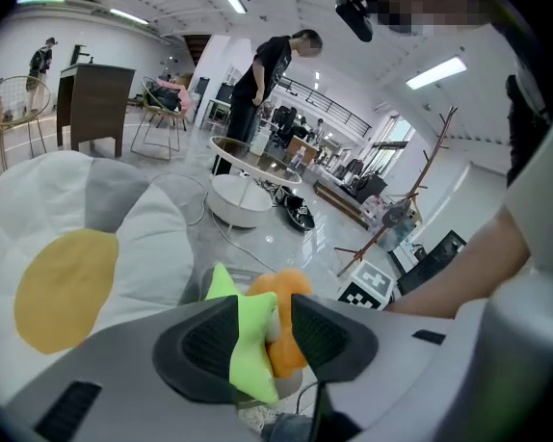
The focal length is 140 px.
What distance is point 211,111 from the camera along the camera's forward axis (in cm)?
307.2

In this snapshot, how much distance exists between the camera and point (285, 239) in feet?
3.76

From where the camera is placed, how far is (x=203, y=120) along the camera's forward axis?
3.07 meters

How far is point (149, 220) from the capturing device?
38.8 cm

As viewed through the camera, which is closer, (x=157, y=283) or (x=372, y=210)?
(x=157, y=283)

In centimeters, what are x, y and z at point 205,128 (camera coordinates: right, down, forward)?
(-177.7, -242.0, 314.1)

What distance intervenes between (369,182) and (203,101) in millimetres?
4640

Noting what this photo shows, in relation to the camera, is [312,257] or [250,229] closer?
[250,229]

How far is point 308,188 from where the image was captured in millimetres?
2959

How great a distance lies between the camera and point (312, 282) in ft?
3.03

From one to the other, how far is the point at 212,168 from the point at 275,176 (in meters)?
1.17

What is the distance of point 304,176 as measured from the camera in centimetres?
337.6

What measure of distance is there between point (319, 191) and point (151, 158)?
269.8 cm

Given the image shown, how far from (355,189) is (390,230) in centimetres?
162.5

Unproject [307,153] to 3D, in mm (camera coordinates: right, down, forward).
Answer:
(662, -1401, 2865)

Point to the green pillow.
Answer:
(248, 348)

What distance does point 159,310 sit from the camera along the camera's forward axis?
25.3 centimetres

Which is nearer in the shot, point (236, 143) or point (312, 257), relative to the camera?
point (236, 143)
